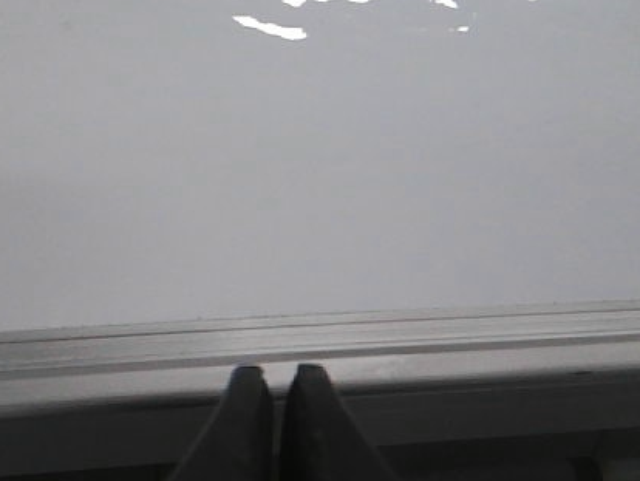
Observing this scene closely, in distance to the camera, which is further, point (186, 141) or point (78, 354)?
point (186, 141)

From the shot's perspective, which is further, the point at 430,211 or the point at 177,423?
the point at 430,211

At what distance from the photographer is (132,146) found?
193 millimetres

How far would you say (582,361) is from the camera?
19.1 centimetres

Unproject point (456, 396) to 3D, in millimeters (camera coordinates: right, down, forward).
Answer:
(32, 37, 185)

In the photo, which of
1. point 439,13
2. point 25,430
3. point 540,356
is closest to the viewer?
point 25,430

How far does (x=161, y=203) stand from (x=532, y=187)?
0.099m

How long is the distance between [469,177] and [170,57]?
3.39 inches

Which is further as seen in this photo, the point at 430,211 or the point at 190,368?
the point at 430,211

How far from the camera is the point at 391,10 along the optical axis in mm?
213

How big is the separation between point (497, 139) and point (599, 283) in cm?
4.7

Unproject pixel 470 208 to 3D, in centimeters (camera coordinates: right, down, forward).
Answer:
(4.0, -0.9, 20.6)

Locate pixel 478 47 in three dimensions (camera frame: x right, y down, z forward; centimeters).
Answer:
(4.5, -5.5, 21.6)

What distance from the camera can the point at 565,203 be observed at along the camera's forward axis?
21.0 cm

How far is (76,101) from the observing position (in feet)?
0.630

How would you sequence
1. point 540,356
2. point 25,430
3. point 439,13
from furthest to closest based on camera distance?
1. point 439,13
2. point 540,356
3. point 25,430

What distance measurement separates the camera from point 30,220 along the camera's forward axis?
0.607ft

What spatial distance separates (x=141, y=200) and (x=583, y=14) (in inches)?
5.49

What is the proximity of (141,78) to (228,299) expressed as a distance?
62 mm

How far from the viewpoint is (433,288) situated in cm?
20.0

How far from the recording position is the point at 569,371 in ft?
0.622

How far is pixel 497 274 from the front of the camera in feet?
0.669

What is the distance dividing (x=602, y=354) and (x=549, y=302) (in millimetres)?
19
